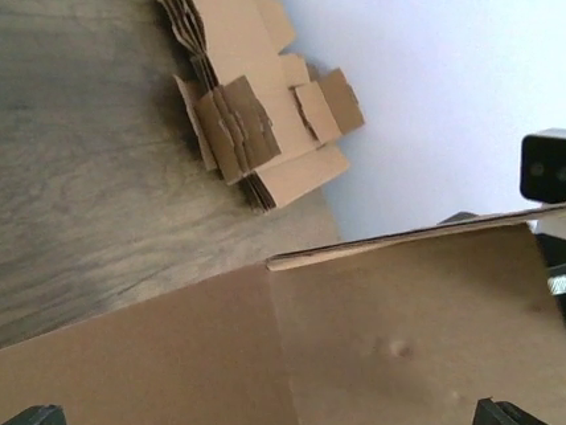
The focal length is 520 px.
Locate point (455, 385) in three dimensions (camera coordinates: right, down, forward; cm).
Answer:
(4.1, 4.1, 12.1)

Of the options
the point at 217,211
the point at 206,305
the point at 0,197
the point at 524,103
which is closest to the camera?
the point at 206,305

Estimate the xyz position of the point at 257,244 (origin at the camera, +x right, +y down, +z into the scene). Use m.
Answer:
(-0.029, 0.036, 0.585)

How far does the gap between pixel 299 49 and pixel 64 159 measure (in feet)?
1.599

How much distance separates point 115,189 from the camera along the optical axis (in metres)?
0.434

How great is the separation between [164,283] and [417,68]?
0.485m

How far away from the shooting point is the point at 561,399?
12.4 cm

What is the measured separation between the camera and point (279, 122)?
2.234 ft

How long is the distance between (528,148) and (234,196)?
1.072 feet

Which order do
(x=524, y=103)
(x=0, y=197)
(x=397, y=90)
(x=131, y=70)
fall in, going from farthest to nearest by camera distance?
(x=397, y=90), (x=524, y=103), (x=131, y=70), (x=0, y=197)

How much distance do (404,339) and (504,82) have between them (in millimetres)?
660

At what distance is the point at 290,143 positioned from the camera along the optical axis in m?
0.683

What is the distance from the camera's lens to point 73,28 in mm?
452

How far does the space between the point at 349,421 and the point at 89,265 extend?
0.317m

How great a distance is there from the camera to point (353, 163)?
2.630 ft

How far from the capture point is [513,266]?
133 mm

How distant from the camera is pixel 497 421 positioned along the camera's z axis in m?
0.083

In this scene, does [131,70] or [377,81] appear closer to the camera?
[131,70]

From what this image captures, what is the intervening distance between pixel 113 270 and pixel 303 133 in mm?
394

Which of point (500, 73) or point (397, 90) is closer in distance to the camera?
point (500, 73)

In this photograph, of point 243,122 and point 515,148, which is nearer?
point 243,122

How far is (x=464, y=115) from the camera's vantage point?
72.3 centimetres

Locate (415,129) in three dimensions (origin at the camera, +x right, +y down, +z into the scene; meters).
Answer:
(0.189, -0.118, 0.754)
